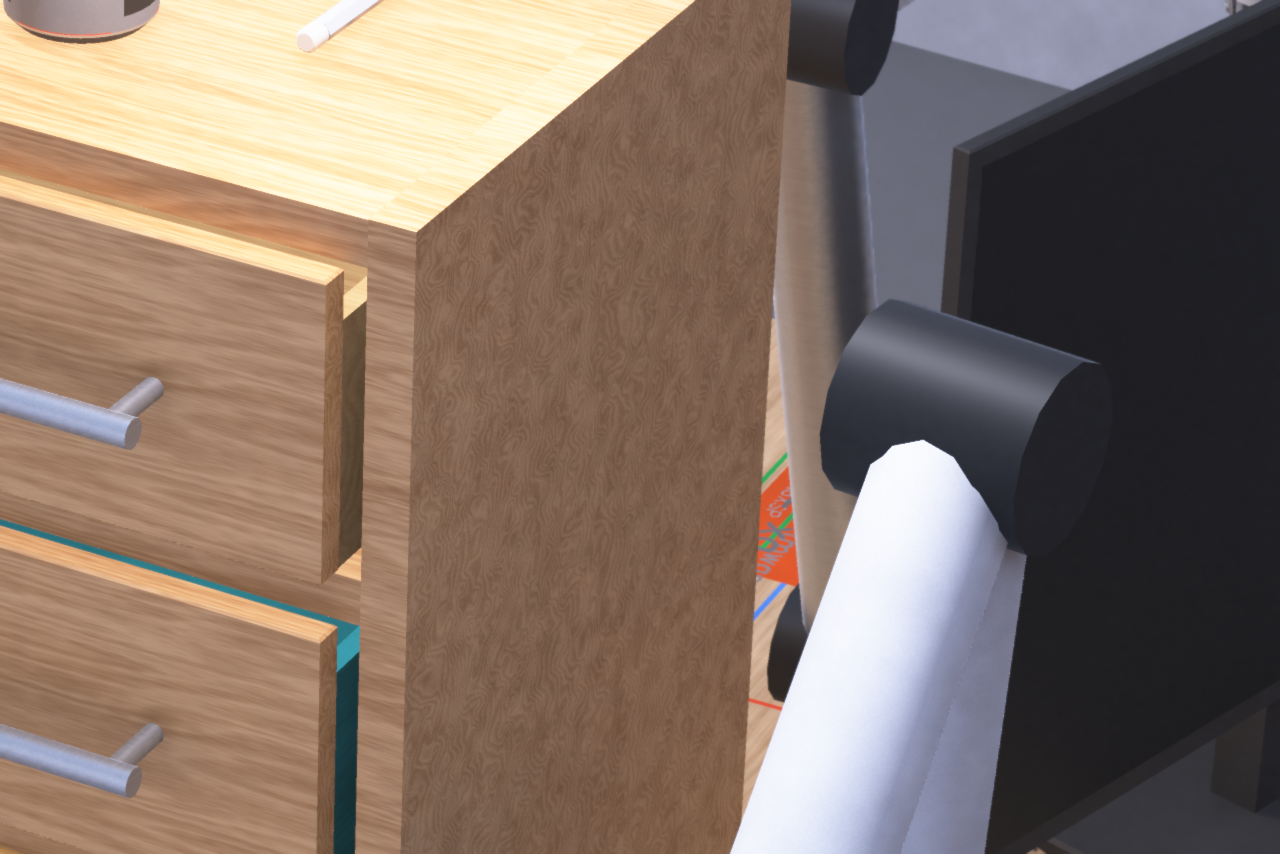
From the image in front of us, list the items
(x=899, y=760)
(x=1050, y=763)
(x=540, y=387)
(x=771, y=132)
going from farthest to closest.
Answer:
(x=1050, y=763) > (x=771, y=132) > (x=540, y=387) > (x=899, y=760)

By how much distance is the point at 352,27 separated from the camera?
1.932 metres

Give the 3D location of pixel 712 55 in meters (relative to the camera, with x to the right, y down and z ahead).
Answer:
(0.025, -0.130, 1.989)

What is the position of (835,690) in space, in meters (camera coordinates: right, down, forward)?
(0.059, 0.080, 1.712)

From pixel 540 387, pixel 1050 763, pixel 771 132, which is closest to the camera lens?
pixel 540 387

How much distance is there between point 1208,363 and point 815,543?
18.5 cm

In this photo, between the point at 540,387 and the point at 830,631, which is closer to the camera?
the point at 830,631

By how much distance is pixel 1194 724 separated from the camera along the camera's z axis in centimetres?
243.7

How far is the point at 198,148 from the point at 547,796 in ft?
1.002

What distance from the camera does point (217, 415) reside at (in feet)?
6.083

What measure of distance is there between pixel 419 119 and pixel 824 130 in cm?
38.0

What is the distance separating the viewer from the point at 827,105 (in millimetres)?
2215

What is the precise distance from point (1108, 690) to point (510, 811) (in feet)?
1.469

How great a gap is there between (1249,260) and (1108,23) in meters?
2.552

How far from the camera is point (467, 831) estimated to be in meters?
1.964

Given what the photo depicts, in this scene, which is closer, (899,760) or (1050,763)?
(899,760)

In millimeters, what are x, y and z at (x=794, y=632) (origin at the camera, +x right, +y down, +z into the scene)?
(67, 89, 2447)

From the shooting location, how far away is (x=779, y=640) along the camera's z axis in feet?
8.034

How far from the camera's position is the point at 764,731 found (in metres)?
2.590

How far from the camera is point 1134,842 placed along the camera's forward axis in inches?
98.56

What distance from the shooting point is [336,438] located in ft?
6.061

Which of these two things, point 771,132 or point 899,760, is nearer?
point 899,760

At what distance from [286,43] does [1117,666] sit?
599 millimetres
